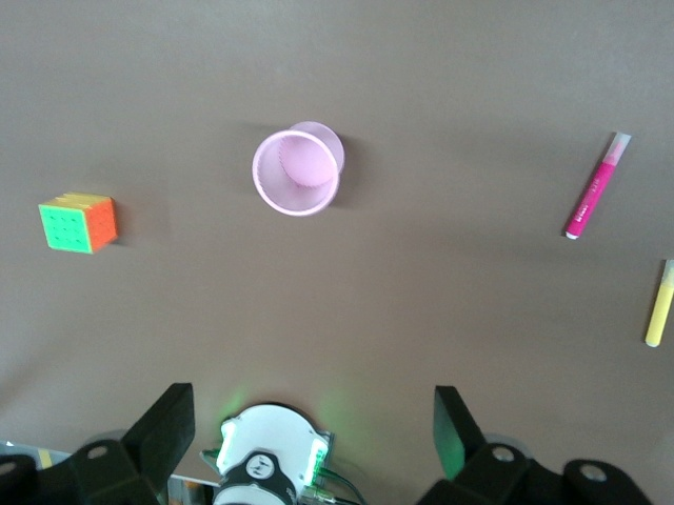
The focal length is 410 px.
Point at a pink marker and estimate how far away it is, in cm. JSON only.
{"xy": [602, 176], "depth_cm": 47.8}
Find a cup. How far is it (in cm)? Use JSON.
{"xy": [298, 162], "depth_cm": 51.1}
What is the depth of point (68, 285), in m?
0.637
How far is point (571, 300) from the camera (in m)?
0.560
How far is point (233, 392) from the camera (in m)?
0.699
